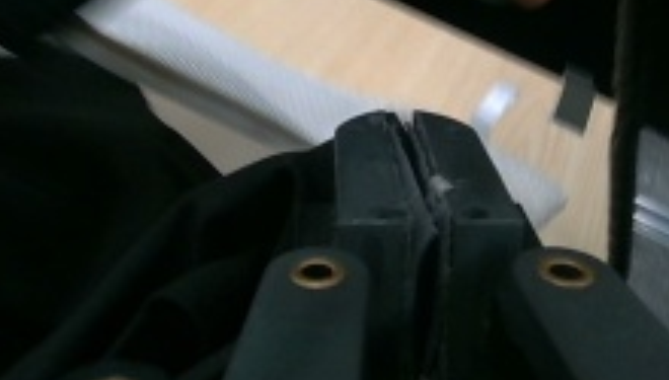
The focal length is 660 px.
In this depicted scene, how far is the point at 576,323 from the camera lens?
0.064 meters

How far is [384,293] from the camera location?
0.271ft

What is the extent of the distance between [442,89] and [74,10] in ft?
0.869

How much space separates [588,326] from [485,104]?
1.073 ft

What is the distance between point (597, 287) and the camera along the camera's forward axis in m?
0.070

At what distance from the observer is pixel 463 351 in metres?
0.086

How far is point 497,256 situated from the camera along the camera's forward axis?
3.27 inches

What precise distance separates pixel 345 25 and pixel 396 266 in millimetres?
334

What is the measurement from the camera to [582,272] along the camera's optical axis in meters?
0.073

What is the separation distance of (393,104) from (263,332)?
31.3cm

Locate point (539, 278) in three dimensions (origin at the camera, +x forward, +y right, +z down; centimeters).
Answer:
(7.2, 2.2, 0.9)

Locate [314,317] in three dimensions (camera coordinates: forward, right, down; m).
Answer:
(0.065, -0.002, 0.012)

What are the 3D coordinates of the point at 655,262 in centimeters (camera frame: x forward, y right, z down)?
(107.5, 52.1, 11.7)

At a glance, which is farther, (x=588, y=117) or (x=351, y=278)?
(x=588, y=117)

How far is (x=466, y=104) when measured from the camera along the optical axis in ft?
1.235

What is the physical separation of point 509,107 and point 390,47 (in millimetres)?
79

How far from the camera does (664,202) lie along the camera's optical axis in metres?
1.091

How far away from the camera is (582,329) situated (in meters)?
0.063

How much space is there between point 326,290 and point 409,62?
33.4 centimetres
